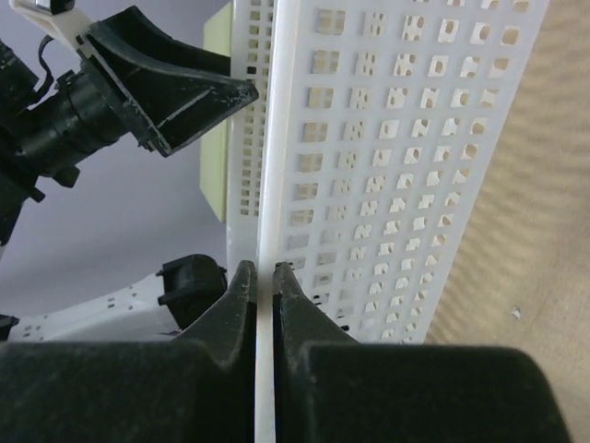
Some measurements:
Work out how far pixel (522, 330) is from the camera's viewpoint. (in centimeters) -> About 21.3 centimeters from the camera.
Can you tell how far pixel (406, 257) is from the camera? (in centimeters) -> I'd say 18.5 centimeters.
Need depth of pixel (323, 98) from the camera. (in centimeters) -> About 13.7 centimeters from the camera.
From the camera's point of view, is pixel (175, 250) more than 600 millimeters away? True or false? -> true
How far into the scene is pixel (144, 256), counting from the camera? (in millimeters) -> 765 millimeters.
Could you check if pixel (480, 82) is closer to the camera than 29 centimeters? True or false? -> true
